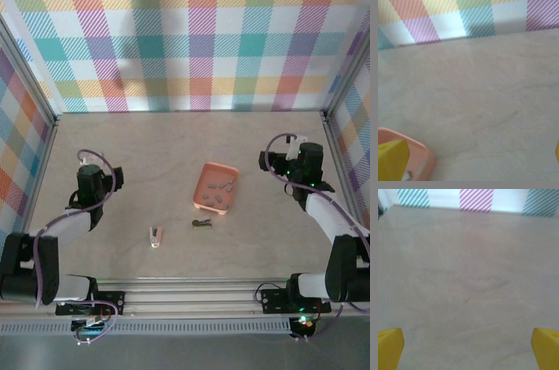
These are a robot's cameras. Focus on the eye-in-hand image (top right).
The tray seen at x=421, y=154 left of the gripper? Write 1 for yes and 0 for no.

1

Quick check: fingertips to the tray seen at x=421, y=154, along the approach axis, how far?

123 millimetres

